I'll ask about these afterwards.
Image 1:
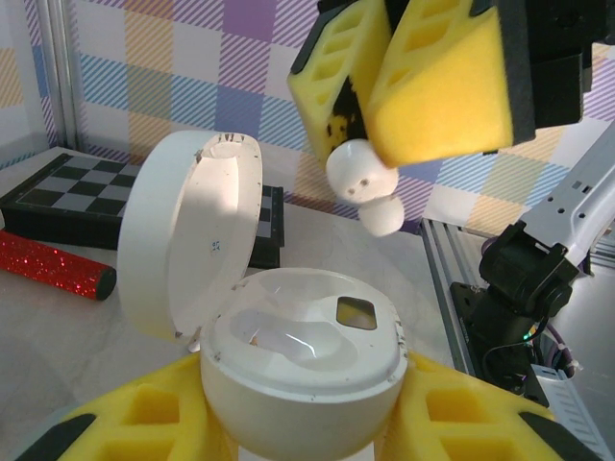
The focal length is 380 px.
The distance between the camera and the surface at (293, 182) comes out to 0.762 metres.
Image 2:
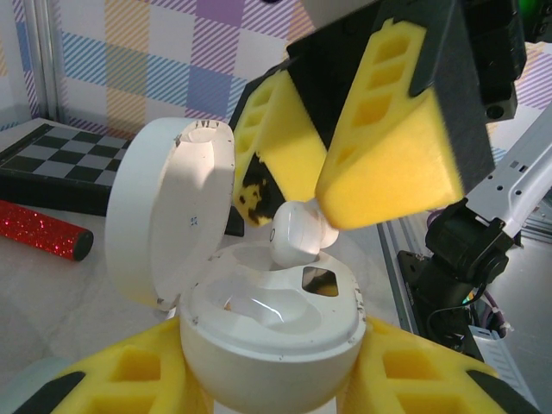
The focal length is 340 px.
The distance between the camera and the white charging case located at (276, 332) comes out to 0.069 metres.
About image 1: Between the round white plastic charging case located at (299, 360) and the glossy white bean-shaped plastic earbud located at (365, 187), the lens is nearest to the round white plastic charging case.
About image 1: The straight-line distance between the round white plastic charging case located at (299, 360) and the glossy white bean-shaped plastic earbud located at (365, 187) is 0.045 metres.
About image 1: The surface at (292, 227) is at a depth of 0.625 metres.
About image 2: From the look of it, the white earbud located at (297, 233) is 0.087 metres from the camera.
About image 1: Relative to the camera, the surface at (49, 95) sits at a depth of 0.704 metres.
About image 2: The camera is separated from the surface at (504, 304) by 0.518 metres.
